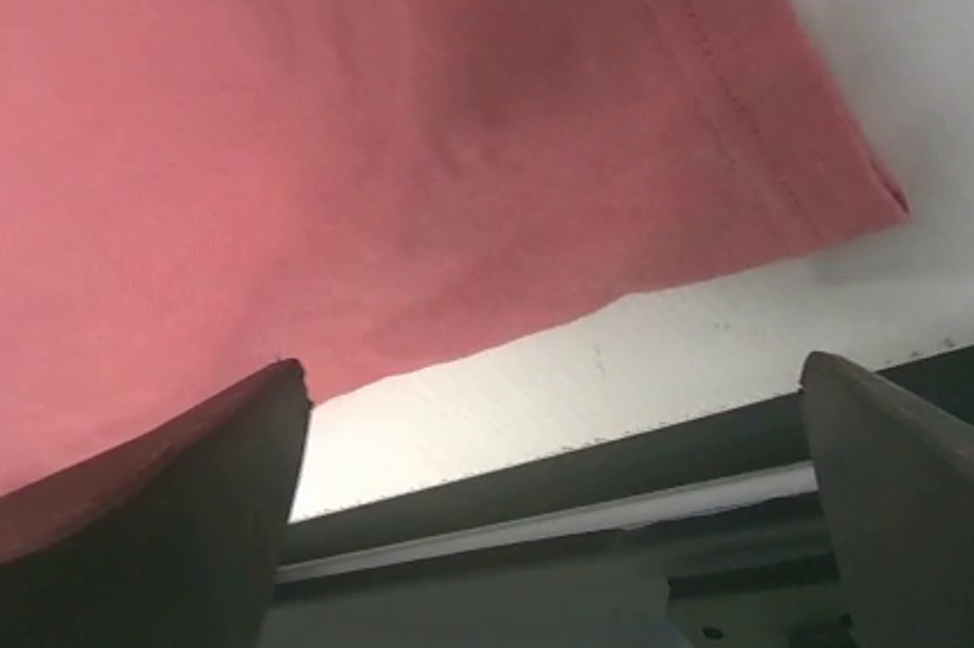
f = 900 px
[request] How far away is the cloth at <359, 42> from the hand's fingertips?
[reply] 0.069m
